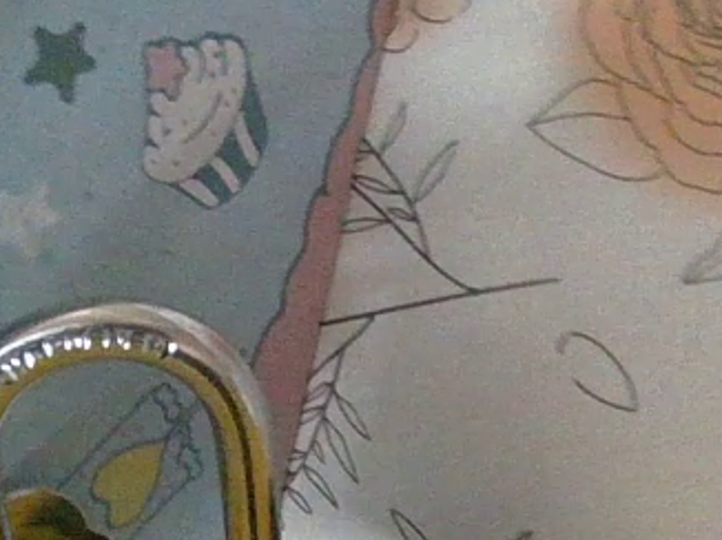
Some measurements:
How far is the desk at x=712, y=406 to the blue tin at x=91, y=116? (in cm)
~6.6 centimeters
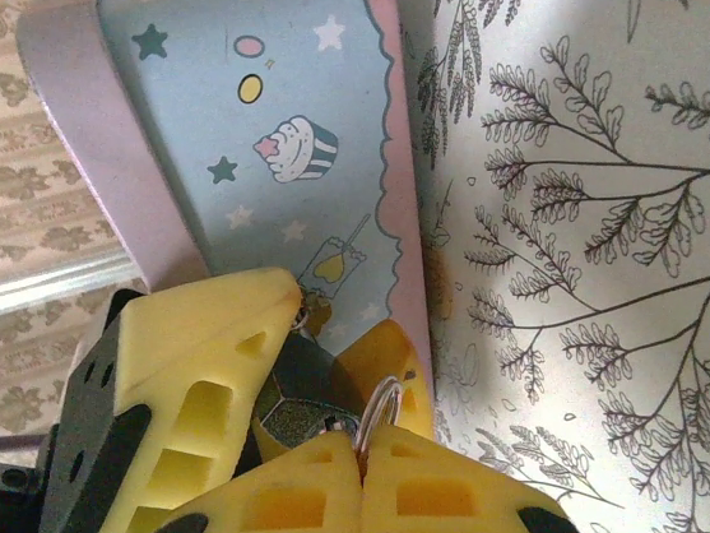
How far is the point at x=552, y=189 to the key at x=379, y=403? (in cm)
~5.3 centimeters
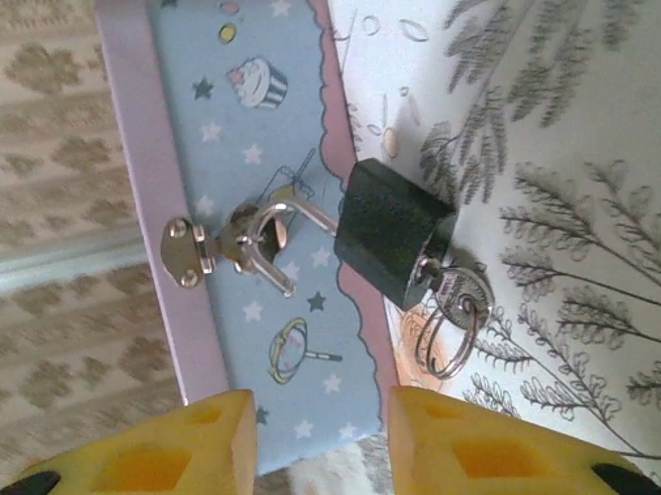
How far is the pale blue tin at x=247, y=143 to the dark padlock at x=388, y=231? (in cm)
~6.3 centimeters
